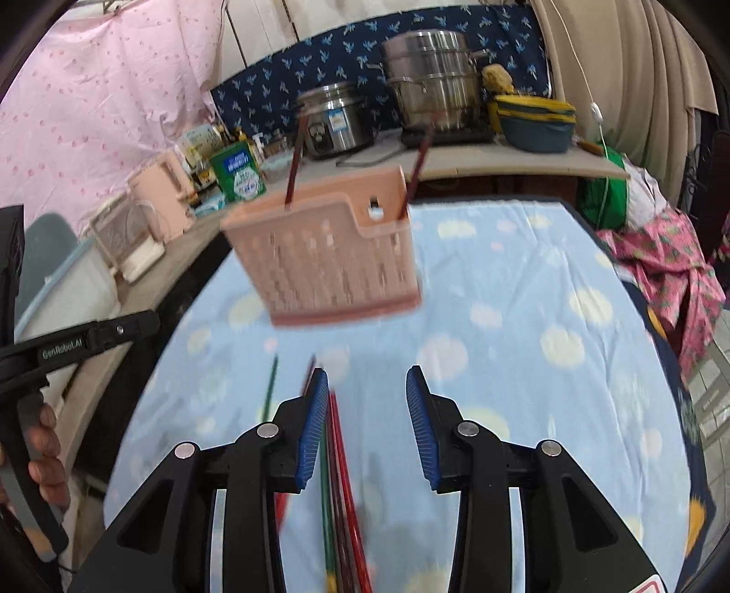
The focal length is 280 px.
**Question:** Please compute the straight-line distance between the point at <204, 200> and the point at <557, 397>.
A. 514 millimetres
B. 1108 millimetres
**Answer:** B

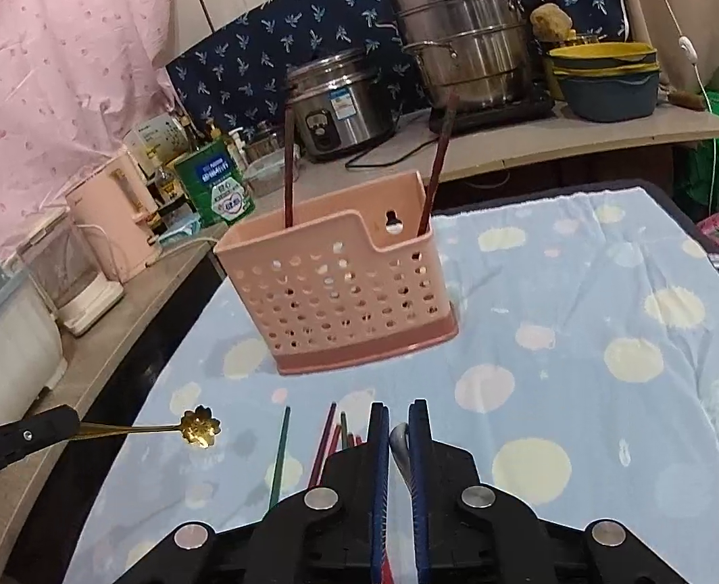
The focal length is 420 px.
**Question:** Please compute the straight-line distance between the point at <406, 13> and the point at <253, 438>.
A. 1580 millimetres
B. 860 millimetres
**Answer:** B

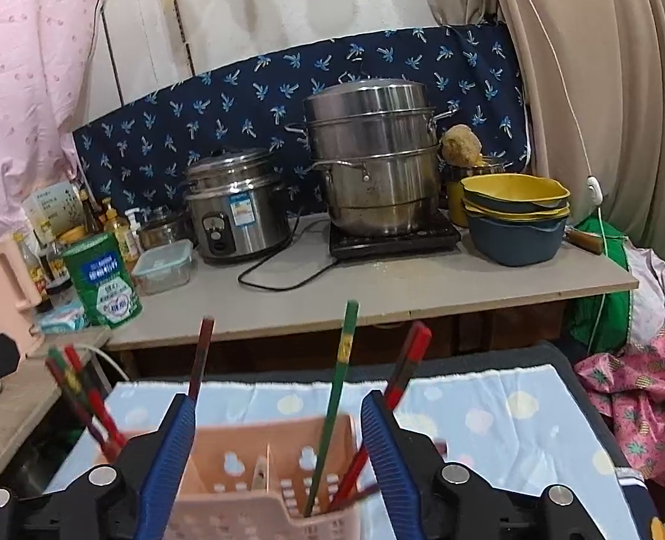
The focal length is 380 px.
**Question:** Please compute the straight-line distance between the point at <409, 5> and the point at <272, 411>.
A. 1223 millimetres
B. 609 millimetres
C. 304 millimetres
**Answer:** A

